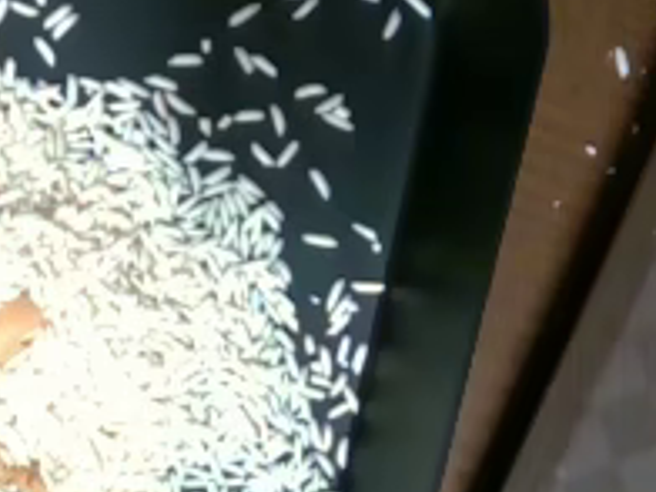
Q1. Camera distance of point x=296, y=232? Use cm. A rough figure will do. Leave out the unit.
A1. 23

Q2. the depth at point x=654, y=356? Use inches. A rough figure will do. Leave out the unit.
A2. 10

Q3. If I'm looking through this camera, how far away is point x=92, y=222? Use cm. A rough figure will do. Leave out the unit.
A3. 22

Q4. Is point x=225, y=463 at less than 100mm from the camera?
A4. No

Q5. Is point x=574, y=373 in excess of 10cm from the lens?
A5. Yes

